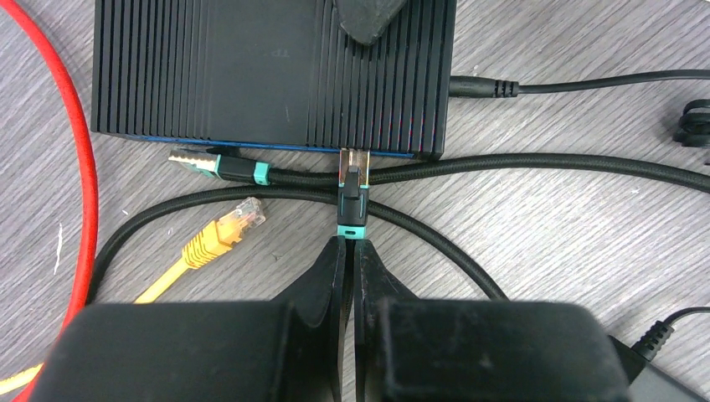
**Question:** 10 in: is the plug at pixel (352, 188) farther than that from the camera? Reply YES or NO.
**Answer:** NO

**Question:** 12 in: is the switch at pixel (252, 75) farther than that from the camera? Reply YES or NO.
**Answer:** NO

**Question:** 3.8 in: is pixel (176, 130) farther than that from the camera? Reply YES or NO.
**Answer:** YES

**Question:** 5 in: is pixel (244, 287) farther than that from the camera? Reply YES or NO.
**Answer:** YES

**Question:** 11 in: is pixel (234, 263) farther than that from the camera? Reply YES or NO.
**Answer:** NO

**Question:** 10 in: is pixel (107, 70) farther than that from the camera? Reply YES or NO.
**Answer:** NO

